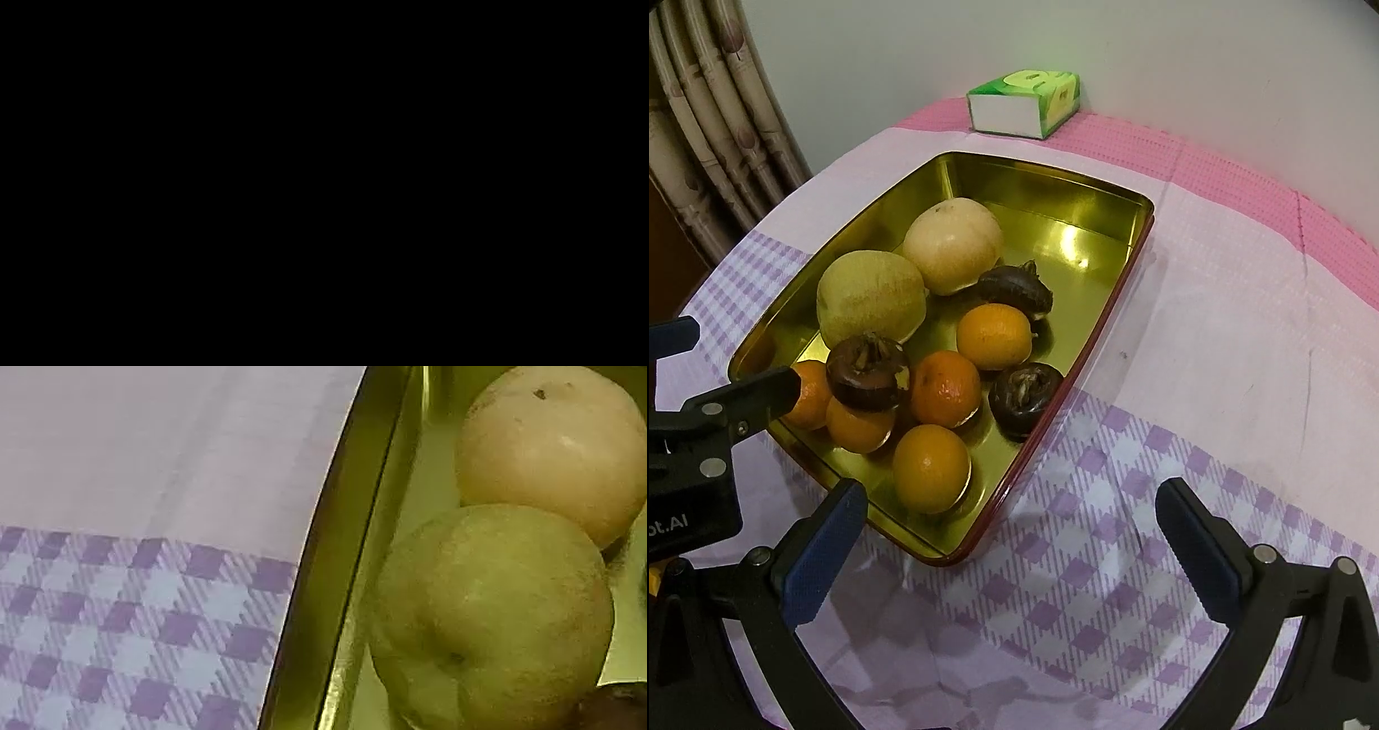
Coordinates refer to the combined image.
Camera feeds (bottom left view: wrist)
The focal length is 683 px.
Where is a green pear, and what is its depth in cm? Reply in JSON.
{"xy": [493, 626], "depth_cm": 14.8}
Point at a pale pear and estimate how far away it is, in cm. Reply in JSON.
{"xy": [554, 449], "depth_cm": 18.3}
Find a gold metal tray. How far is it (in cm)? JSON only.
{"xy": [333, 576], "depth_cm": 19.1}
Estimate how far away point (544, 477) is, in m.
0.183
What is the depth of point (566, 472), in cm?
18.3
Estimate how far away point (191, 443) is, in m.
0.257
